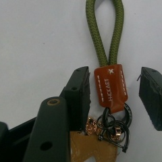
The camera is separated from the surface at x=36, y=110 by 14 cm.
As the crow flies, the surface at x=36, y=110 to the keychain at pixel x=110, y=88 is 7 cm.
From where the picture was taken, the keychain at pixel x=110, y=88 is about 12 cm away.
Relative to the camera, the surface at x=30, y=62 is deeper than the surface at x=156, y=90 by 6 cm.
